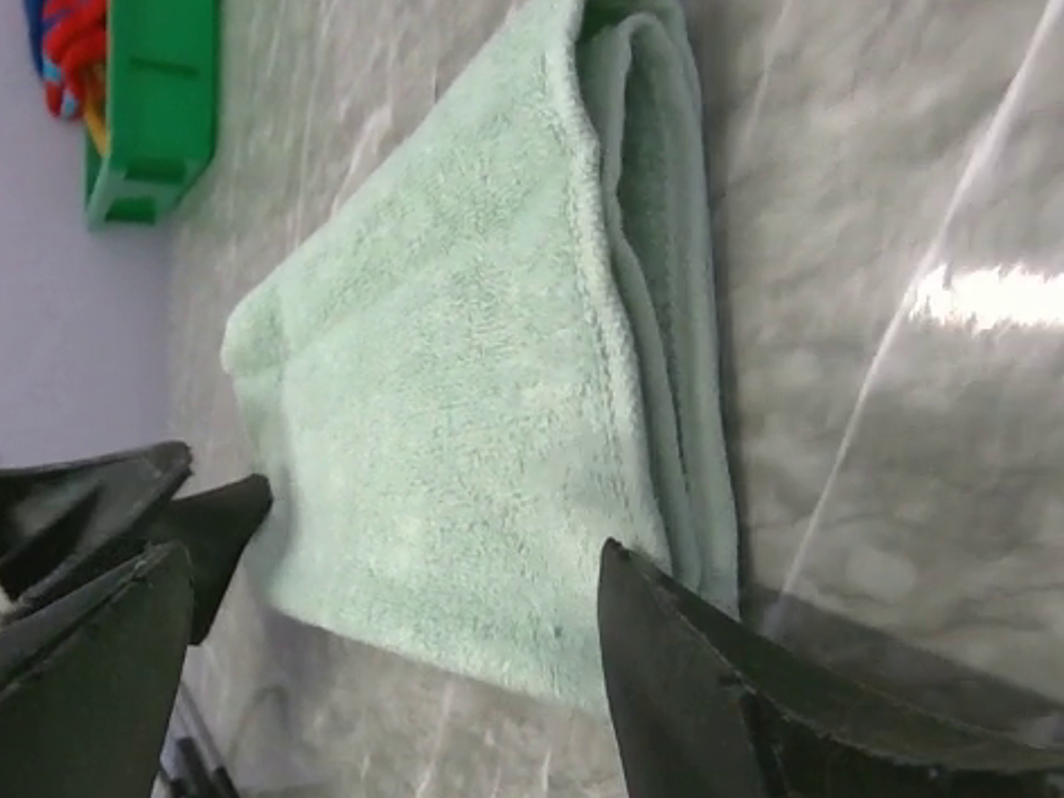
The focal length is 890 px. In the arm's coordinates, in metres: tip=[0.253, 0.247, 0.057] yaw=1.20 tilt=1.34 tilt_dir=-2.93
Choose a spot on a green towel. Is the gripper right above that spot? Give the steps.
Green towel: at (476, 373)
Spot straight below the gripper: (560, 566)
Error right in the picture ~ -0.025 m
Error up in the picture ~ 0.039 m
Picture right, in the arm's axes = (cos(yaw), sin(yaw)) = (cos(1.20), sin(1.20)) = (0.362, 0.932)
Picture up, in the arm's axes = (-sin(yaw), cos(yaw)) = (-0.932, 0.362)
Move = error right * picture right + error up * picture up = -0.025 * (0.362, 0.932) + 0.039 * (-0.932, 0.362) = (-0.045, -0.009) m
New position = tip + move = (0.253, 0.247) + (-0.045, -0.009) = (0.208, 0.238) m
Length of the move = sqrt((-0.045)**2 + (-0.009)**2) = 0.046 m
Lined up (within 0.02 m)? 0.046 >= 0.02, so no
